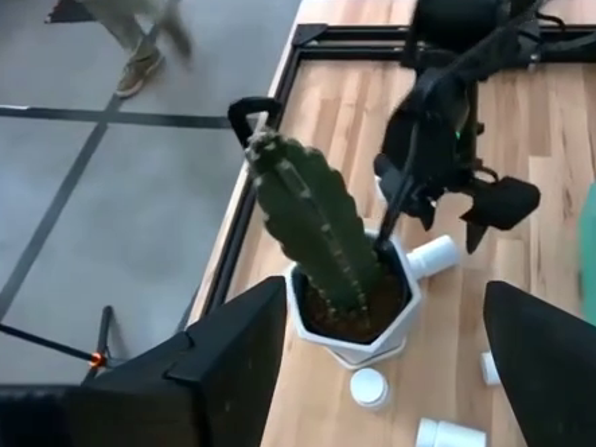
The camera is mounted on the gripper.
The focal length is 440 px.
camera-nearest of the point at (265, 446) and the point at (384, 206) = the point at (265, 446)
distance from camera to the point at (27, 380) = 161.1 centimetres
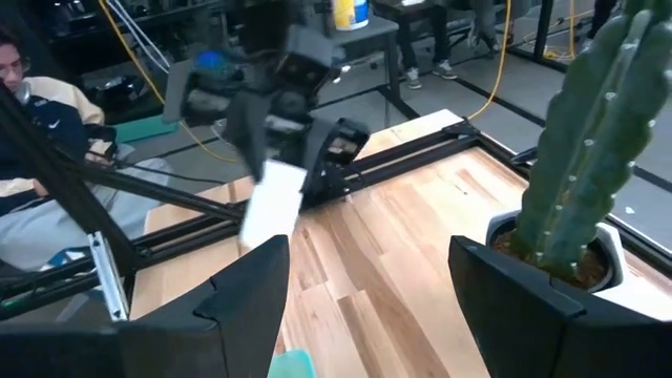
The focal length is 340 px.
camera-nearest of the point at (581, 147) and the point at (186, 147) = the point at (581, 147)
distance from camera to the point at (513, 125) = 227.5 centimetres
